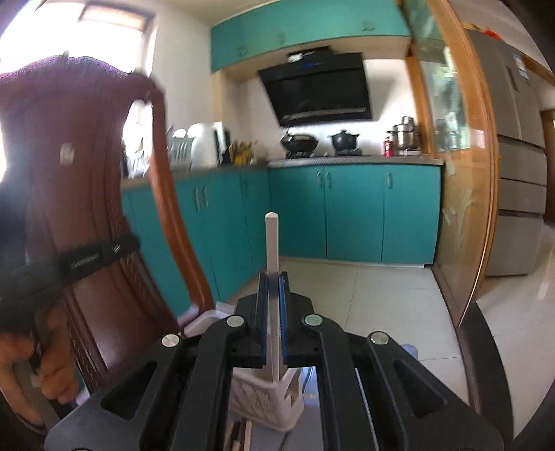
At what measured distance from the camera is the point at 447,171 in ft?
3.535

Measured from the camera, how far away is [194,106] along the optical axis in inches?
60.70

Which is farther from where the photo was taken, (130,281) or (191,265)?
(191,265)

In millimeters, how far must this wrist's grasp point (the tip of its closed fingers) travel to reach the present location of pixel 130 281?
294

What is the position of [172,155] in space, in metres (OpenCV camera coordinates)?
(-0.472, -0.340, 0.892)

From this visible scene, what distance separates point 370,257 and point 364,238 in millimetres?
171

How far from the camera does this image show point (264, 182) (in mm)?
1612

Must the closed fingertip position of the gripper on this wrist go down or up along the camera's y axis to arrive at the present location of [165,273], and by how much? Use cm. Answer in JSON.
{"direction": "down", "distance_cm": 15.9}

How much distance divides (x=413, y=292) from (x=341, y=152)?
1.203 m

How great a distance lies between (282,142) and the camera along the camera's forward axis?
1.717 meters

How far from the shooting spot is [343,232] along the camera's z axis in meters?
1.577

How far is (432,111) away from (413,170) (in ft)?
2.036

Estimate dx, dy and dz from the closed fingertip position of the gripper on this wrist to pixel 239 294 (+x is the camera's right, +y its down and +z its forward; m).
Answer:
(-0.225, 0.400, 1.227)

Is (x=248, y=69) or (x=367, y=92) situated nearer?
(x=367, y=92)

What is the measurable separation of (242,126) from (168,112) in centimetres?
92.2

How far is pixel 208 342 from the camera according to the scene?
6.7 cm

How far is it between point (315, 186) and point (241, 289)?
914mm

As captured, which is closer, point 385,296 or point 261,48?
point 385,296

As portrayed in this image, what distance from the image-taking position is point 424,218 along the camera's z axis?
4.236ft

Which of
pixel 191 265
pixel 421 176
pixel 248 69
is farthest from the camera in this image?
pixel 248 69

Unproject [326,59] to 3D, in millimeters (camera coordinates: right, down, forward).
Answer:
(438, -1383, 1320)

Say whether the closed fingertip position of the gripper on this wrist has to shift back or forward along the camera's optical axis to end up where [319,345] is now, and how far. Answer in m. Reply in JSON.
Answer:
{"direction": "back", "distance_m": 0.061}

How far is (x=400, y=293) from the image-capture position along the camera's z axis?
1159 millimetres

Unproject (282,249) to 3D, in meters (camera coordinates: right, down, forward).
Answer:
(0.079, 0.186, 1.828)

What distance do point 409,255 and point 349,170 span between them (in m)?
0.813

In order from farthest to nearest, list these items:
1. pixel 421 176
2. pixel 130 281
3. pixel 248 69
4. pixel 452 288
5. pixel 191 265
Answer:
1. pixel 248 69
2. pixel 421 176
3. pixel 452 288
4. pixel 191 265
5. pixel 130 281

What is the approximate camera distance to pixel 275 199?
1718mm
